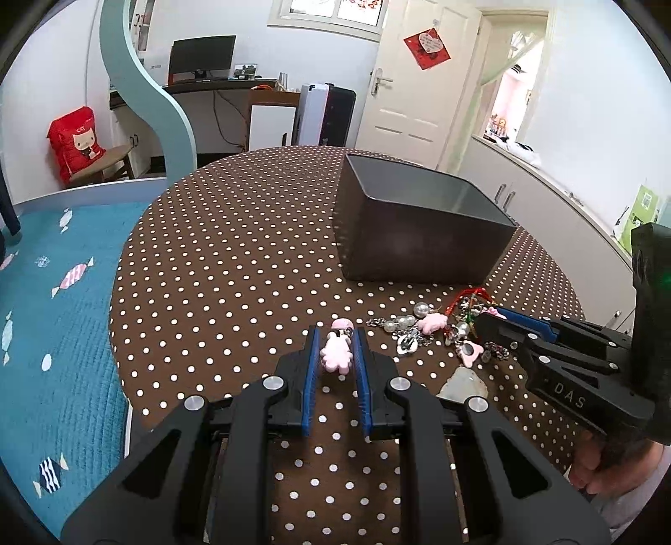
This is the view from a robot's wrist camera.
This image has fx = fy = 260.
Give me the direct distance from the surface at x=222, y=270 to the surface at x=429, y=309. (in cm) ~15cm.
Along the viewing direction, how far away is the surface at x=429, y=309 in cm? ~18cm.
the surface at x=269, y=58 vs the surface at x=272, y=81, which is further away The surface at x=269, y=58.
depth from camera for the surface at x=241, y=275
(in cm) ~18cm.
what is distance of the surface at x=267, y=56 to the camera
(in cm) ~142cm.
